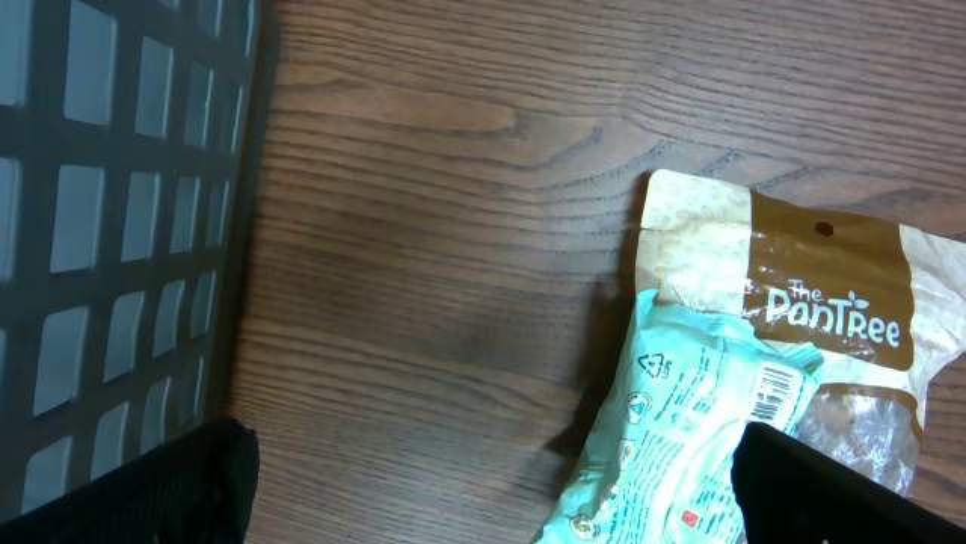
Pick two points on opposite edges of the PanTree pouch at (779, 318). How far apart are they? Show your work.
Real size ≈ 12.8 cm
Opposite edges: (637, 273), (937, 370)
Size in pixels = √((937 - 637)² + (370 - 273)²) = 315 px
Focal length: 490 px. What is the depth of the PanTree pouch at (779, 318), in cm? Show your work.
Distance = focal length · real size / size in pixels = 490 · 12.8 / 315 = 19.9 cm
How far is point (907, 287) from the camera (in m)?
0.199
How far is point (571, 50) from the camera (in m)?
0.220
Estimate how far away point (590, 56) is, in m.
0.220
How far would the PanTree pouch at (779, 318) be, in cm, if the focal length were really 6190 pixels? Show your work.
Distance = focal length · real size / size in pixels = 6190 · 12.8 / 315 = 251.5 cm
